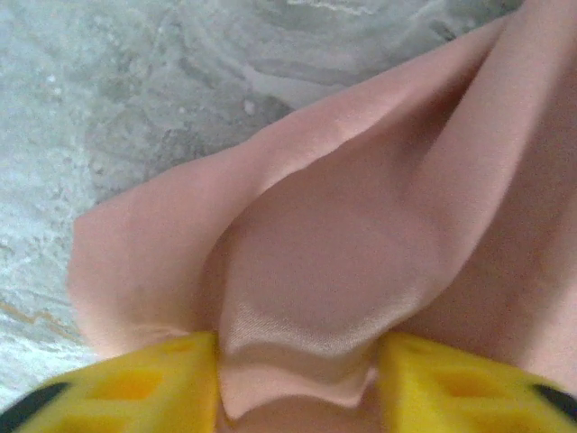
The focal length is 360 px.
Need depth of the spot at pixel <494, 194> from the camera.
7.4 cm.
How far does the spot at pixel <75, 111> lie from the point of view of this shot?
7.5 cm.
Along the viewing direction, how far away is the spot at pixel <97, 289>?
8.4 cm.
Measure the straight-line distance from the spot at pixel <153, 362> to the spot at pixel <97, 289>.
2.5 cm.
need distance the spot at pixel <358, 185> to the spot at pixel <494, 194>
2.8 cm.
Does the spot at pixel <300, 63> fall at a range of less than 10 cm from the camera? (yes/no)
Yes.
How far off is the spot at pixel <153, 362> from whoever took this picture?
7.2 cm.
